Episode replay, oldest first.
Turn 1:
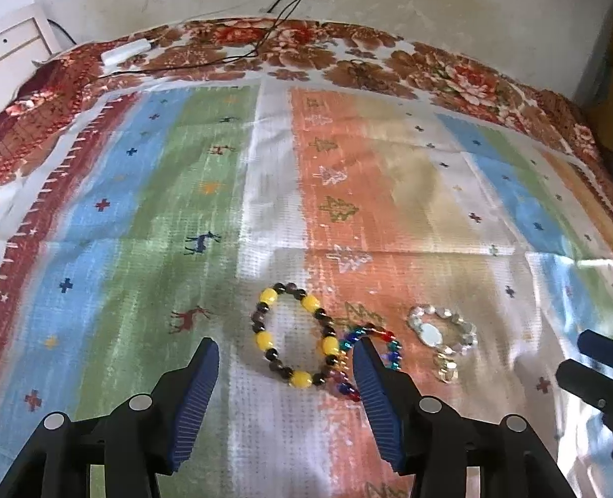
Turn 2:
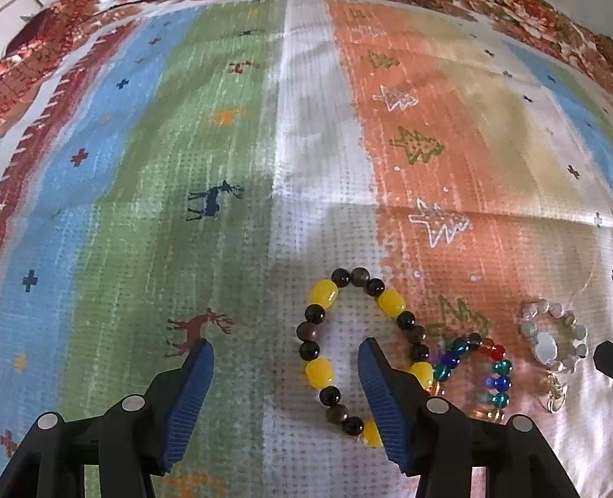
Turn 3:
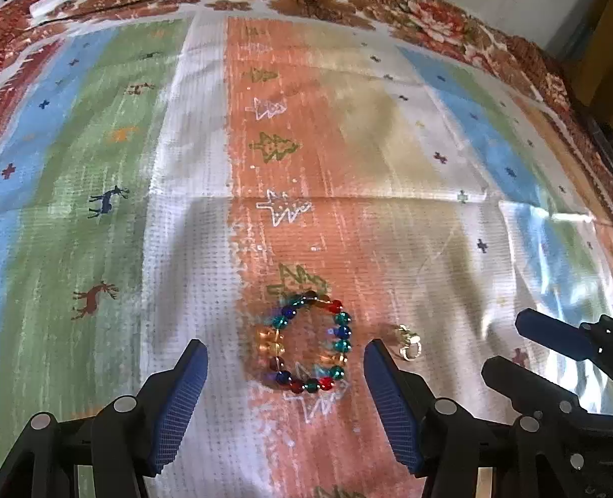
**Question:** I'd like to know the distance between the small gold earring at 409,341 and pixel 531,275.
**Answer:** 199 mm

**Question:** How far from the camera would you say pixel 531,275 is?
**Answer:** 276 mm

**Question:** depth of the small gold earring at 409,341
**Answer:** 201 mm

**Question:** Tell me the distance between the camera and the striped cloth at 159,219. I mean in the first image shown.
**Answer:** 294 mm

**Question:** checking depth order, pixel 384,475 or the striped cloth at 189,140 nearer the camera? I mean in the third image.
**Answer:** Pixel 384,475

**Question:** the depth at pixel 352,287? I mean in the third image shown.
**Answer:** 217 mm

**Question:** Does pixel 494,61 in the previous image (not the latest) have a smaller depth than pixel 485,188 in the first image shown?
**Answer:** Yep

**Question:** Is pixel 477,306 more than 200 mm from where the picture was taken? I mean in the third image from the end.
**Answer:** Yep

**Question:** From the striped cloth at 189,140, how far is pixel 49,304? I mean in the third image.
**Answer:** 181 mm

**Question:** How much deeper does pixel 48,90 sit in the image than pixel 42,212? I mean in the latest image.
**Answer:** 69 mm

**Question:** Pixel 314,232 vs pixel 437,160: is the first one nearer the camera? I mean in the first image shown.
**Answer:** Yep

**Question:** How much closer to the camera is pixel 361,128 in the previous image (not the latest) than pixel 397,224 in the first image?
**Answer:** 117 mm

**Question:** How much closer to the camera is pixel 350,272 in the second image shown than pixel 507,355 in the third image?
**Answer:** 56 mm

